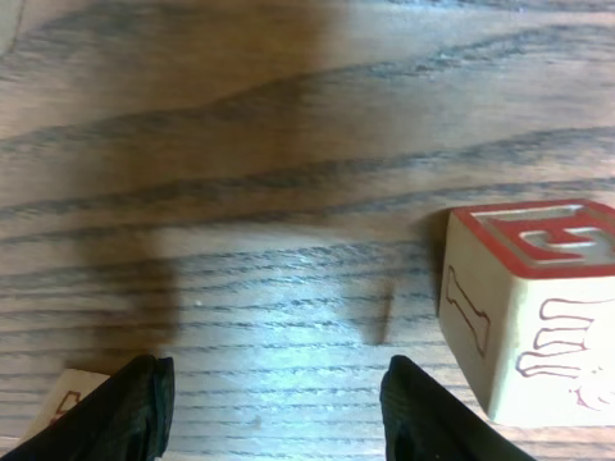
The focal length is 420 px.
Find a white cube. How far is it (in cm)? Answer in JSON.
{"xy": [556, 306], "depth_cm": 6.3}
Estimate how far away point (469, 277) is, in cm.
8.0
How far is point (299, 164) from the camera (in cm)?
8.6
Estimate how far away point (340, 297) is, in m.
0.099
